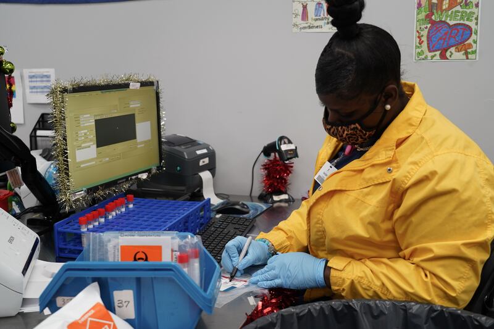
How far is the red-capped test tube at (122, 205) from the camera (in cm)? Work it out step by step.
Edges: (120, 197), (124, 212)
True size: about 5.0 cm
Size in pixels = sqrt((124 - 120)^2 + (212 - 197)^2) = 16 px
Focal length: about 450 px
Distance from the camera = focal length * true size / size in pixels = 450 * 5.0 / 16 = 140.6 cm
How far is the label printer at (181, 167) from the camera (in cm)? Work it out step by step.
Edges: (138, 194), (214, 149)
True size: about 38.5 cm
Size in pixels = sqrt((214 - 138)^2 + (194 - 149)^2) = 88 px
Distance from the camera = focal length * true size / size in pixels = 450 * 38.5 / 88 = 196.9 cm
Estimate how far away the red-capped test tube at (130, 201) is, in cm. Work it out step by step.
Edges: (129, 194), (130, 208)
True size: about 5.0 cm
Size in pixels = sqrt((130 - 129)^2 + (208 - 194)^2) = 14 px
Distance from the camera = focal length * true size / size in pixels = 450 * 5.0 / 14 = 160.7 cm
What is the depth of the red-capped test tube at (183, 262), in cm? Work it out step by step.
Edges: (186, 253), (186, 273)
True size: about 3.8 cm
Size in pixels = 273 - 253 = 20 px
Distance from the camera = focal length * true size / size in pixels = 450 * 3.8 / 20 = 85.5 cm
